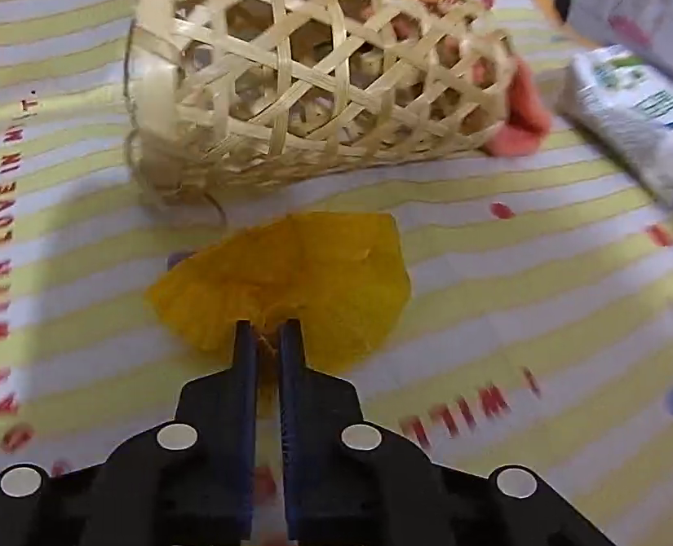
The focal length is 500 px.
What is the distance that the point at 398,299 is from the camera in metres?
0.139

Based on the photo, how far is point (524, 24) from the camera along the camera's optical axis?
0.370m

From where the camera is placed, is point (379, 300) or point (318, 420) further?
point (379, 300)

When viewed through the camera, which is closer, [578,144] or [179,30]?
[179,30]

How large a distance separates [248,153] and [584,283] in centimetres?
13.9

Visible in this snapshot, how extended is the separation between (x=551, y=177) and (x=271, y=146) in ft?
0.510

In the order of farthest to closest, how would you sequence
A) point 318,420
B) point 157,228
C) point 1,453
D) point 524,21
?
1. point 524,21
2. point 157,228
3. point 1,453
4. point 318,420

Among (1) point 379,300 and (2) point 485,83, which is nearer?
(1) point 379,300

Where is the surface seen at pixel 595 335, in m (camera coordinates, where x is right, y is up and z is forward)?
(0.096, -0.025, 0.168)

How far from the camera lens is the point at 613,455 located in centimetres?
13.8

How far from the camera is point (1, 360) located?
129 mm

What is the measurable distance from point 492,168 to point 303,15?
5.04 inches

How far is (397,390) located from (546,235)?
4.06 inches

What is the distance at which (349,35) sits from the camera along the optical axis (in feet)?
0.444

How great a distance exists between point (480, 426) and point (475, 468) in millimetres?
13

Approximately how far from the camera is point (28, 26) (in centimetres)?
20.9

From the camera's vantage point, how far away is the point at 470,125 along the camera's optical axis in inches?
6.84

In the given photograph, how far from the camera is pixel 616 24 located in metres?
0.547

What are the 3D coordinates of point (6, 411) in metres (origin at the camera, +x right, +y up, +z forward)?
(-0.093, -0.043, 0.119)

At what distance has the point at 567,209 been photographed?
215mm

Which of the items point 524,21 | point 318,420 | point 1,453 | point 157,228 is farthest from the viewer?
point 524,21

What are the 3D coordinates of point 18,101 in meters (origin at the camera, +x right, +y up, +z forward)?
(-0.184, 0.097, 0.238)

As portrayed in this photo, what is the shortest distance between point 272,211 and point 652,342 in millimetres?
159
